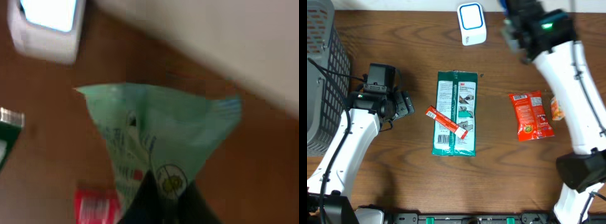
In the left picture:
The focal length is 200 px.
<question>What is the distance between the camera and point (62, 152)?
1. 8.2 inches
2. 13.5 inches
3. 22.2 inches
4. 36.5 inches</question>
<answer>2.</answer>
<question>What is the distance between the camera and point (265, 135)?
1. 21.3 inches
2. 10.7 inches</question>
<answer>1.</answer>
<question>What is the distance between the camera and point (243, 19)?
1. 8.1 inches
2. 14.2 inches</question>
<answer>2.</answer>
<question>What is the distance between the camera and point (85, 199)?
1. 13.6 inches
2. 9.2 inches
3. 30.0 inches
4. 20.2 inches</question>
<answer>1.</answer>
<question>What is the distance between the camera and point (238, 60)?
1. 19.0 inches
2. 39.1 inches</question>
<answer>1.</answer>
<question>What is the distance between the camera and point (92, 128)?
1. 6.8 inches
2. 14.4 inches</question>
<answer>2.</answer>
